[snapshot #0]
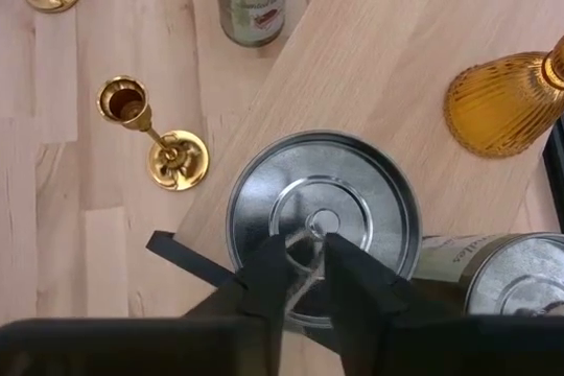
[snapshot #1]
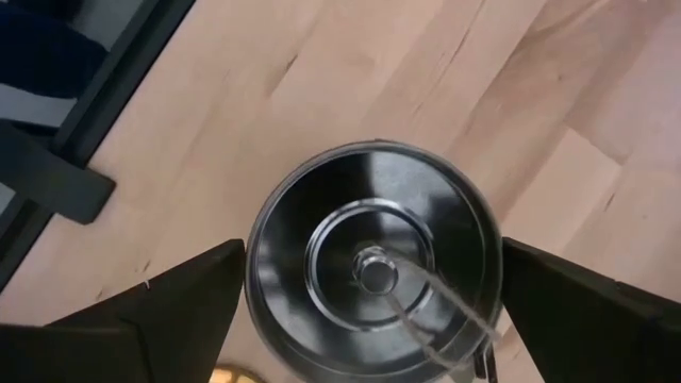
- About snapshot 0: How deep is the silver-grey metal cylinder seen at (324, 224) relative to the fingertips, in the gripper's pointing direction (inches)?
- 0.8 in.
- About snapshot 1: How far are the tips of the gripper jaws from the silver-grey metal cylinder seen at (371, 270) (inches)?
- The fingertips are 0.5 in from the silver-grey metal cylinder seen at (371, 270).
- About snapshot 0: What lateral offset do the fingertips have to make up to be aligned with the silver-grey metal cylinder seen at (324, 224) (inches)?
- It comes to 0.3 in right.
